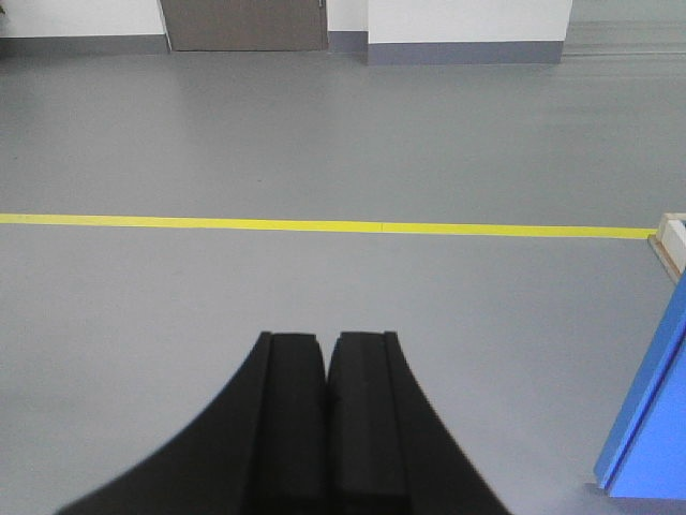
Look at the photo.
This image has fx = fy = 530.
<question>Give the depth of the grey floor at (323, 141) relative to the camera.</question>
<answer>2.13m</answer>
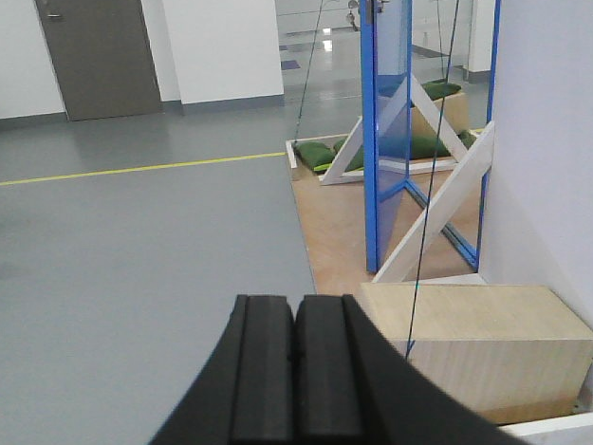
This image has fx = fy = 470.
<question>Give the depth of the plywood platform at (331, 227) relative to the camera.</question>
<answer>2.17m</answer>
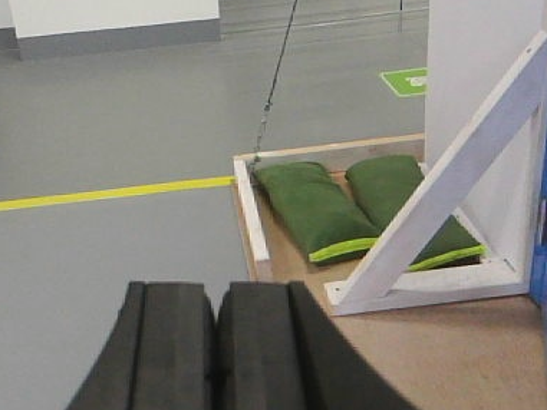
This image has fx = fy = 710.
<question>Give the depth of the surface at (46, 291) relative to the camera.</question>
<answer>1.68m</answer>
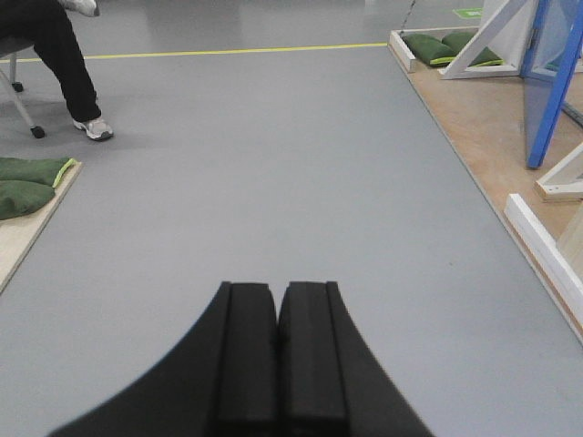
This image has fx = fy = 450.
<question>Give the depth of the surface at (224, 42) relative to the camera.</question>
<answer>3.23m</answer>
